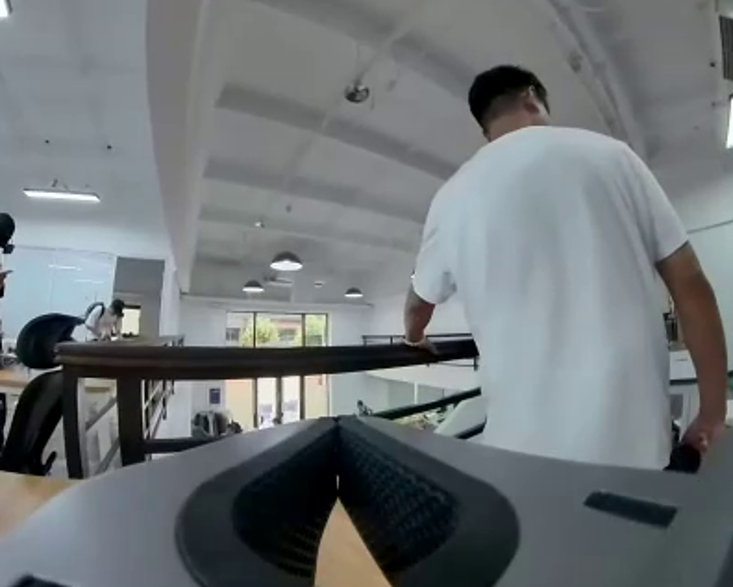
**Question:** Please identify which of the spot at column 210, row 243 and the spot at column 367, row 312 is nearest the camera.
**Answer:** spot at column 210, row 243

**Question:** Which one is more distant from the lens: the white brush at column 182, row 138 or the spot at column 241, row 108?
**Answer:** Not in frame.

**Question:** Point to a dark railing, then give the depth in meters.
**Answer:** column 263, row 358, 0.69 meters

